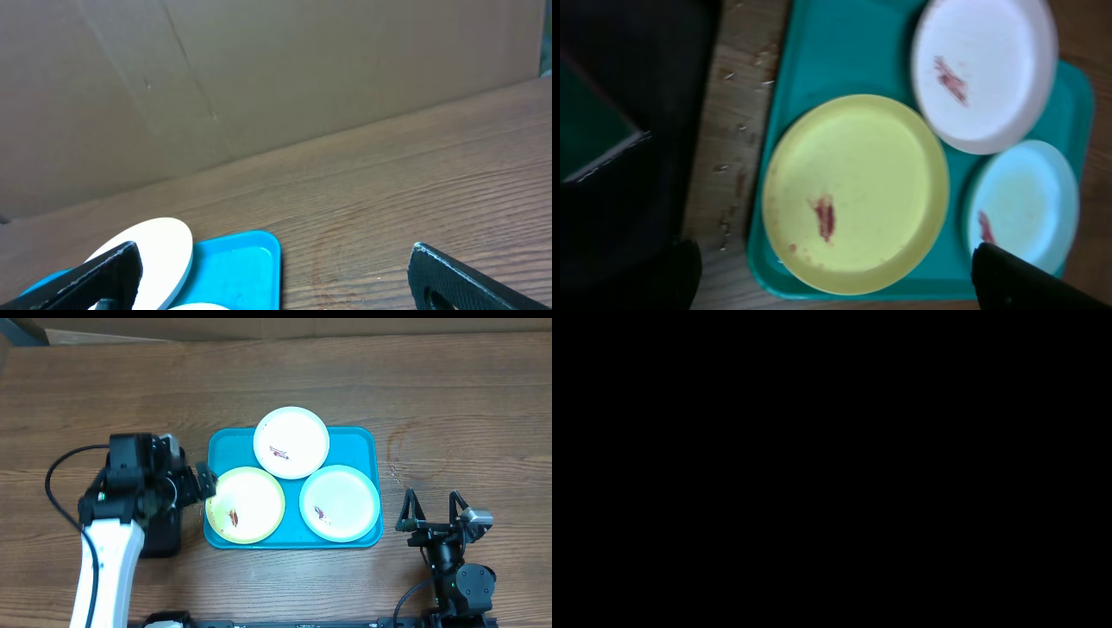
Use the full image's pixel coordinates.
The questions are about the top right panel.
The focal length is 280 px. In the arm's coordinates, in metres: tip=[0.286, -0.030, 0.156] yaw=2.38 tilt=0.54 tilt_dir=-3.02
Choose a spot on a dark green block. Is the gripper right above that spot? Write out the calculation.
Dark green block: pixel (591, 129)
Spot straight below the gripper: (773, 187)
Offset right in the picture ≈ -0.118 m
Offset up in the picture ≈ 0.045 m
Picture right, in the arm's axes = (cos(yaw), sin(yaw)) = (cos(2.38), sin(2.38)) = (-0.724, 0.690)
Picture up, in the arm's axes = (-sin(yaw), cos(yaw)) = (-0.690, -0.724)
Move = offset right × picture right + offset up × picture up = -0.118 × (-0.724, 0.690) + 0.045 × (-0.690, -0.724) = (0.054, -0.114) m
New position = tip + move = (0.286, -0.030) + (0.054, -0.114) = (0.340, -0.144) m
Length of the move = √(0.054² + (-0.114)²) = 0.126 m
Lined up (within 0.02 m)? 0.126 ≥ 0.02, so no
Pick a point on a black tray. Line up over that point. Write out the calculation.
Black tray: pixel (646, 52)
Spot straight below the gripper: (773, 187)
Offset right in the picture ≈ -0.092 m
Offset up in the picture ≈ 0.105 m
Picture right, in the arm's axes = (cos(yaw), sin(yaw)) = (cos(2.38), sin(2.38)) = (-0.724, 0.690)
Picture up, in the arm's axes = (-sin(yaw), cos(yaw)) = (-0.690, -0.724)
Move = offset right × picture right + offset up × picture up = -0.092 × (-0.724, 0.690) + 0.105 × (-0.690, -0.724) = (-0.006, -0.139) m
New position = tip + move = (0.286, -0.030) + (-0.006, -0.139) = (0.280, -0.169) m
Length of the move = √((-0.006)² + (-0.139)²) = 0.139 m
Already lined up (within 0.02 m)? 0.139 ≥ 0.02, so no
